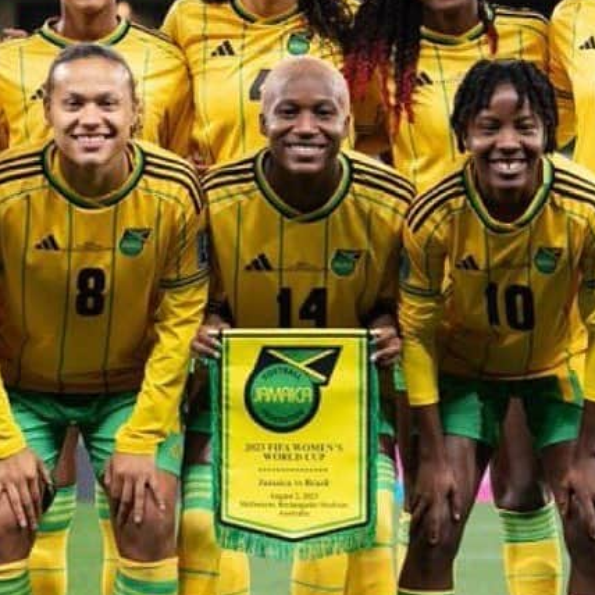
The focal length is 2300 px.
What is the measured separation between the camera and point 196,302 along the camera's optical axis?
6014 mm

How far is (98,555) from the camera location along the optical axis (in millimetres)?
15371

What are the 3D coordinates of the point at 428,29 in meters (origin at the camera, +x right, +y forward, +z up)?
(0.38, 6.68, 0.78)

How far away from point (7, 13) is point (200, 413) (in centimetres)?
2356

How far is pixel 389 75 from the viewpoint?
6615 millimetres

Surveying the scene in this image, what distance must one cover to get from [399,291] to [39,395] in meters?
1.00

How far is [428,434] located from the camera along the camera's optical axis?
19.7 feet

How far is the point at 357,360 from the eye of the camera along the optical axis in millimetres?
5911

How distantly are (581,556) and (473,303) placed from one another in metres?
0.72

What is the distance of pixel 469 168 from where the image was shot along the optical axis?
599cm

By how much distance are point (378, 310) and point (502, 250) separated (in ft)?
1.28

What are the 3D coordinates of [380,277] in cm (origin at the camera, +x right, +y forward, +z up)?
(22, 611, 5)

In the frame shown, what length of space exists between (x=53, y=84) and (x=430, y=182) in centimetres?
124

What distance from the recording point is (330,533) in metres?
5.92

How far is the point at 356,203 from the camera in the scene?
19.7ft

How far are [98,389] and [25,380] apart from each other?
0.19 m

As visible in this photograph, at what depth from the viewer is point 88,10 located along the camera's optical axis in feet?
21.8

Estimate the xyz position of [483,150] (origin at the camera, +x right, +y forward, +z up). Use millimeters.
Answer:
(469, 5848, 371)
